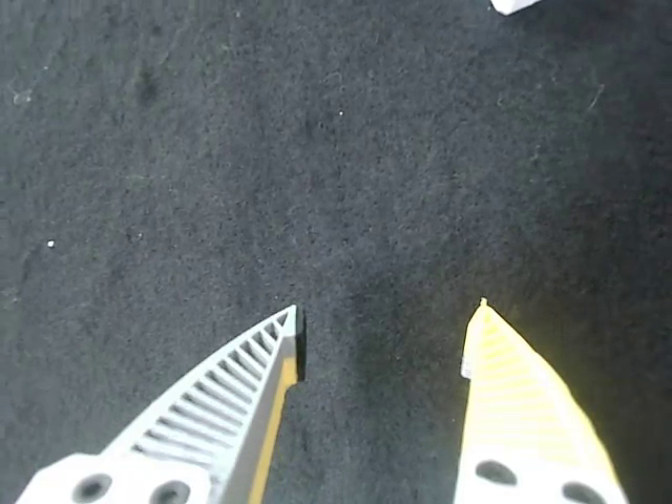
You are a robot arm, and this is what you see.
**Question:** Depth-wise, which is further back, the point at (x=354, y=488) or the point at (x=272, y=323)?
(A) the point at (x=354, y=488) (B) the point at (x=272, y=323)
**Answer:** A

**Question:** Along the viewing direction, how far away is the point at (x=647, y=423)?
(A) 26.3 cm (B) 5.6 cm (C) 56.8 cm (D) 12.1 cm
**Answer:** D

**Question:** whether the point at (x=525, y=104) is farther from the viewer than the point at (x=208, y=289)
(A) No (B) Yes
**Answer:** A

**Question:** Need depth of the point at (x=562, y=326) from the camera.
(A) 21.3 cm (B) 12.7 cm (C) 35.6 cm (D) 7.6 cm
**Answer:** B

